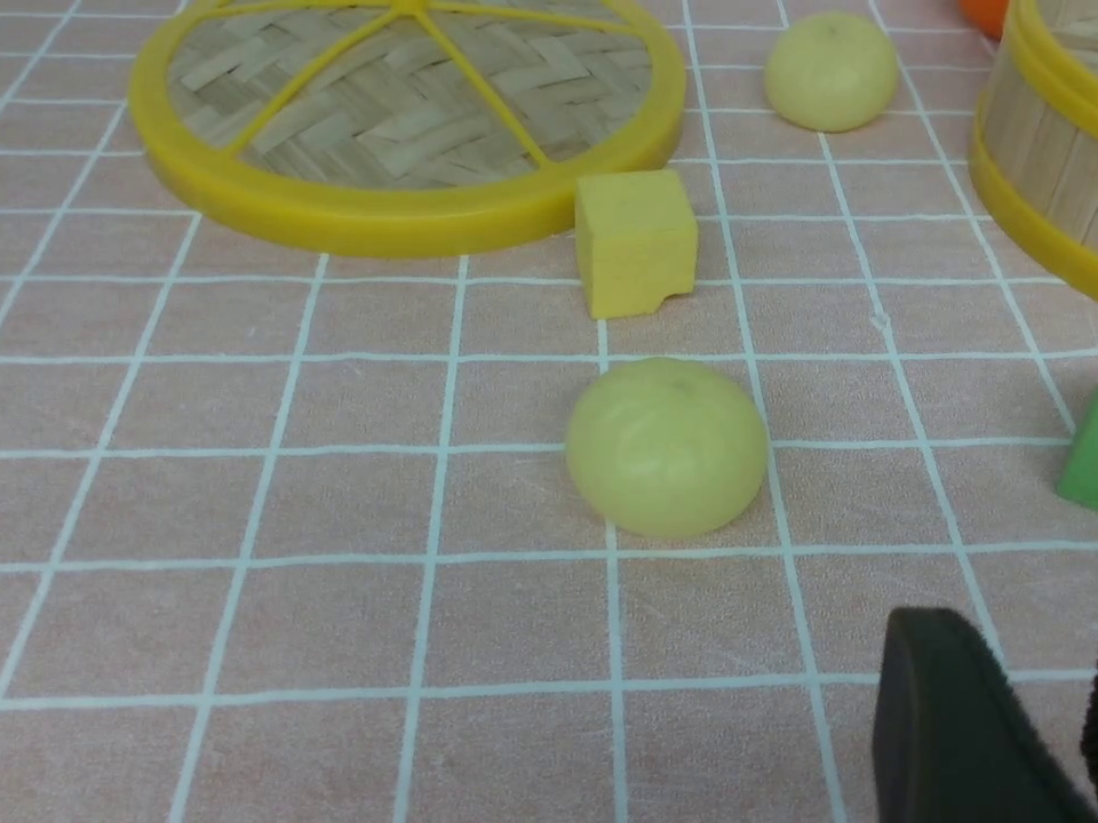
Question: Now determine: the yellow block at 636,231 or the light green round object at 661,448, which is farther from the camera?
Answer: The yellow block sits farther back.

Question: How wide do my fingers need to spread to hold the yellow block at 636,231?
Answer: Around 3.9 cm across.

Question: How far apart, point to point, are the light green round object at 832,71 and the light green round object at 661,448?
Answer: Close to 22.9 cm.

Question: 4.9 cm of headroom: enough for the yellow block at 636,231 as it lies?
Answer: yes

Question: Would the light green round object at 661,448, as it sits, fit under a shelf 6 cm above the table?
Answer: yes

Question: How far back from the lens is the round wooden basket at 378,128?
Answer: Its depth is about 37.5 cm.

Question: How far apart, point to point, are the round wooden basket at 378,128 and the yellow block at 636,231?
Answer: ~11.5 cm

